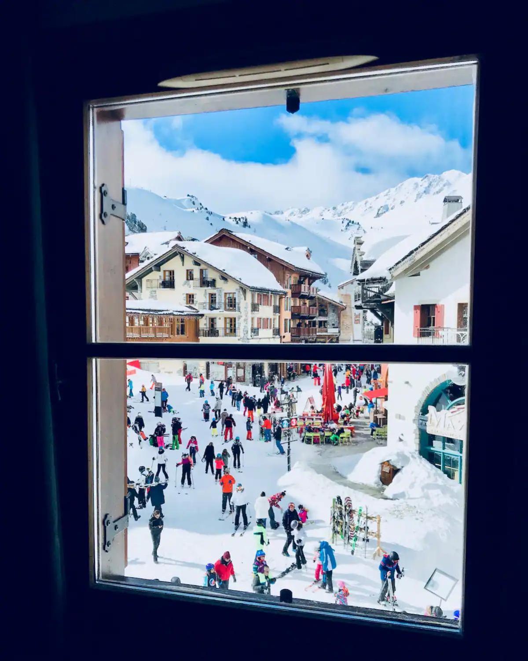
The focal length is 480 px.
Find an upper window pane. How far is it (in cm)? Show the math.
Position in the image: (305, 216)
Edge pixels: (125, 232), (471, 200)
Apparent size = √((471 - 125)² + (232 - 200)²) = 347 px
Actual size ≈ 47.1 cm
Depth = focal length · actual size / apparent size = 480 · 47.1 / 347 = 65.2 cm
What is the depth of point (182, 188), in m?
0.679
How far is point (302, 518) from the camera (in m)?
0.791
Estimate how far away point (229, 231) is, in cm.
67.5
